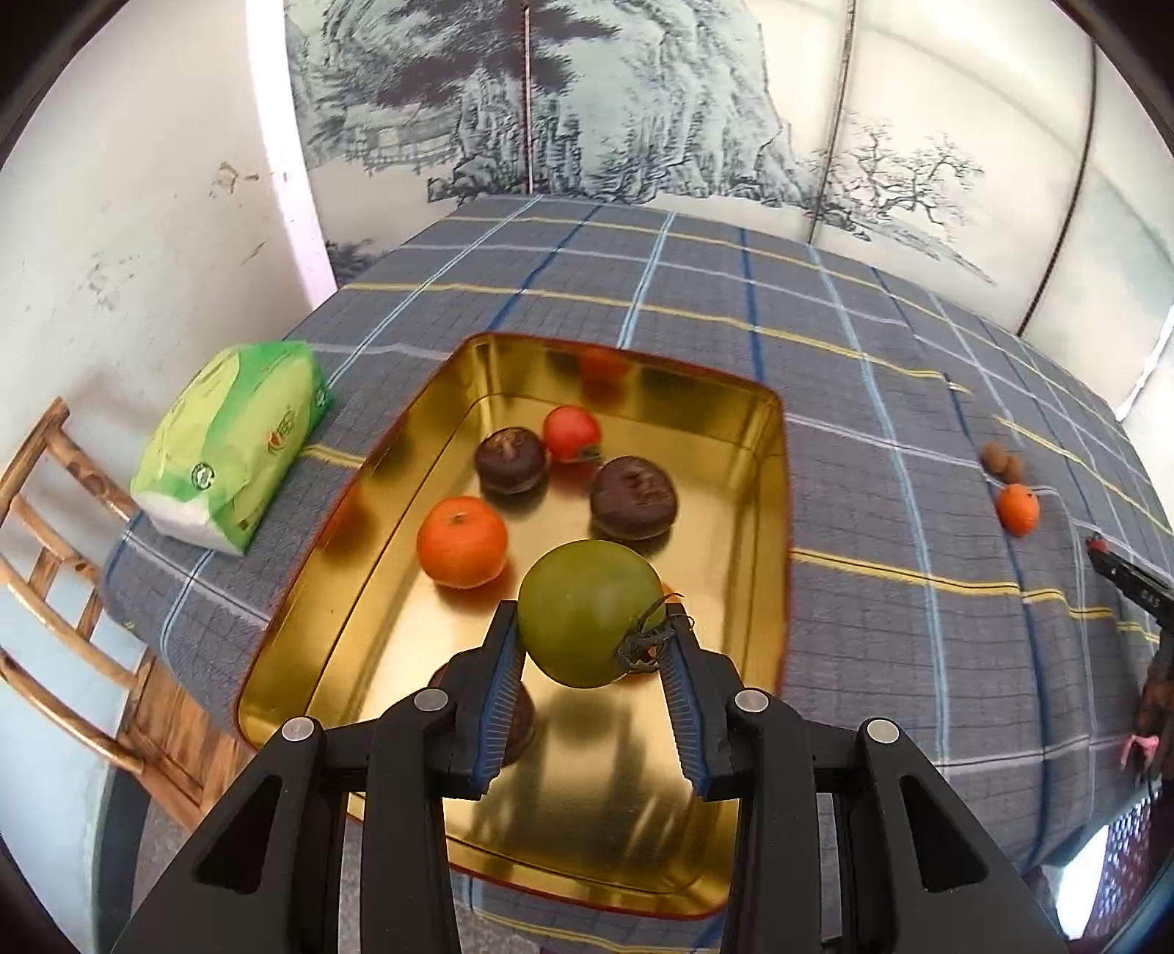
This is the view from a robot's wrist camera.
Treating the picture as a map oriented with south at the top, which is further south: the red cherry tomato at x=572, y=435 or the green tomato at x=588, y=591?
the red cherry tomato

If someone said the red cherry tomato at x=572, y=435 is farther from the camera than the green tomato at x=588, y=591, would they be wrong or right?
right

